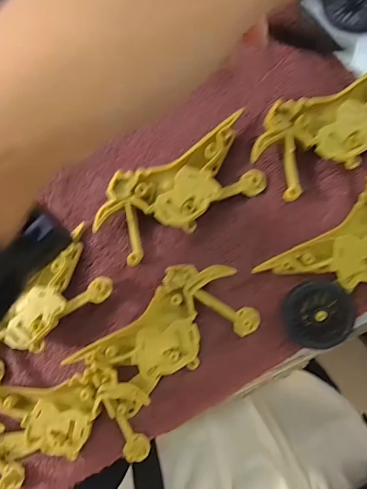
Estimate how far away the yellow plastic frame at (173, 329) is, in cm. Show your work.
Edge pixels: (64, 365), (223, 265)
Actual span ~ 10.7 cm
Span in pixels = sqrt((223 - 64)**2 + (365 - 265)**2) = 188 px
Focal length ~ 370 px
Depth = focal length * actual span / span in pixels = 370 * 10.7 / 188 = 21.1 cm
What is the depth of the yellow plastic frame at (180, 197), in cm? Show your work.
Edge pixels: (242, 108), (130, 266)
Actual span ~ 11.6 cm
Span in pixels = sqrt((242 - 130)**2 + (266 - 108)**2) = 194 px
Depth = focal length * actual span / span in pixels = 370 * 11.6 / 194 = 22.1 cm
